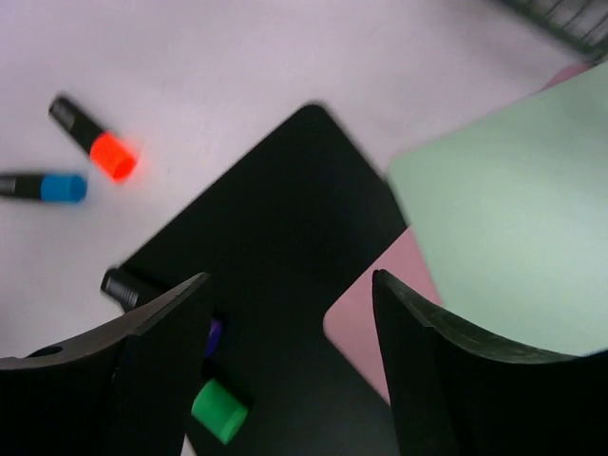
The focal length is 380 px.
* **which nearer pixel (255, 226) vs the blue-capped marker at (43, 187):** pixel (255, 226)
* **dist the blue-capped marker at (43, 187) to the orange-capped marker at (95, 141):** 6 cm
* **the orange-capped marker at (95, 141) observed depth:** 30 cm
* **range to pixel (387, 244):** 23 cm
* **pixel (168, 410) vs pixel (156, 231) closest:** pixel (168, 410)
